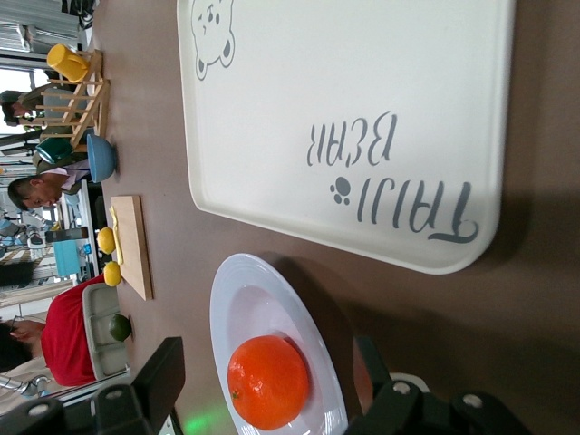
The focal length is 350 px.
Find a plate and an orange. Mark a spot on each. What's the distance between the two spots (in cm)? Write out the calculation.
Plate: pixel (255, 303), depth ≈ 34.4 cm
Orange: pixel (268, 385), depth ≈ 27.6 cm
Gap in the image plane ≈ 5.2 cm
Depth gap = 34.4 − 27.6 = 6.8 cm
Total distance = √(gap in the image plane² + depth gap²) = √(5.2² + 6.8²) = 8.6 cm
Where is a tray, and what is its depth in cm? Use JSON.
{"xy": [345, 121], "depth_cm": 23.0}
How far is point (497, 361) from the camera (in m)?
0.17
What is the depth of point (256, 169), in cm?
33.3
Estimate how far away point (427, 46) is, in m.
0.18
